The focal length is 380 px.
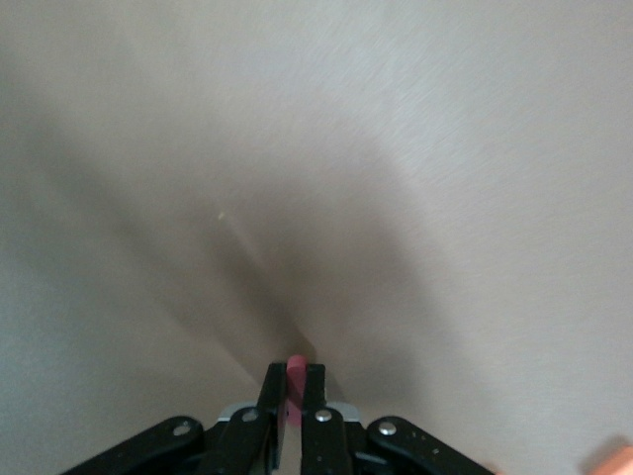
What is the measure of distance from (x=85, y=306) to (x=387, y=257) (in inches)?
5.03

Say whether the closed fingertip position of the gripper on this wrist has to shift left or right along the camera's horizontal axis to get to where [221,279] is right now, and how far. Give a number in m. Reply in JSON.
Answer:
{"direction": "left", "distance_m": 0.030}

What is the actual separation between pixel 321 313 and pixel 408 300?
0.117ft

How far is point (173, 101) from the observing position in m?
0.14

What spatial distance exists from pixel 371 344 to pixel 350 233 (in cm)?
4.8

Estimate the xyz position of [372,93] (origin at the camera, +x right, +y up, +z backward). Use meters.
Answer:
(0.019, 0.054, -0.140)

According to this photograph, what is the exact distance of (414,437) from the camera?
0.345 feet

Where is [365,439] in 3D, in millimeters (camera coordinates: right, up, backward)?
(13, -58, -112)

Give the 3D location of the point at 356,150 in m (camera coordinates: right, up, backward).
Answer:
(0.014, 0.034, -0.144)

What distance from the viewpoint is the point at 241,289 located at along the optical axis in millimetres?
156

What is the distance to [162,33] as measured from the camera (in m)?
0.14

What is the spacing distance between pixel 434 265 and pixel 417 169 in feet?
0.12

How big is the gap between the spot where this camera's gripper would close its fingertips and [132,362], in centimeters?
7.2

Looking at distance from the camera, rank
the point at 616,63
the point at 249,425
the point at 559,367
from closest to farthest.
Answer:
1. the point at 249,425
2. the point at 616,63
3. the point at 559,367

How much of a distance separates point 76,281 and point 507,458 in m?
0.20

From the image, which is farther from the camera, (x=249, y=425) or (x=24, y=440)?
(x=24, y=440)

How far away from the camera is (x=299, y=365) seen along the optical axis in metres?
0.15

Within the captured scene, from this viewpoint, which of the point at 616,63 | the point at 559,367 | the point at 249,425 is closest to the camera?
the point at 249,425

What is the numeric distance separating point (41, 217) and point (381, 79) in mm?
145

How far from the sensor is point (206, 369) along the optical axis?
0.540 feet

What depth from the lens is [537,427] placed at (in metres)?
0.16

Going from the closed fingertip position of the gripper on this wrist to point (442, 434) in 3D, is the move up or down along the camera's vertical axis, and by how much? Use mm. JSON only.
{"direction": "down", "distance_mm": 22}

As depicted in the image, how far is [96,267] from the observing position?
0.516 feet

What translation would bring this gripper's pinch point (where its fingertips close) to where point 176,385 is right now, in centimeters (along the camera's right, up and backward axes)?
(-5.2, -0.1, -0.2)

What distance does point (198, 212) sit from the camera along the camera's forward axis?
0.15 metres

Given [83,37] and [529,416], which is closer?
[83,37]
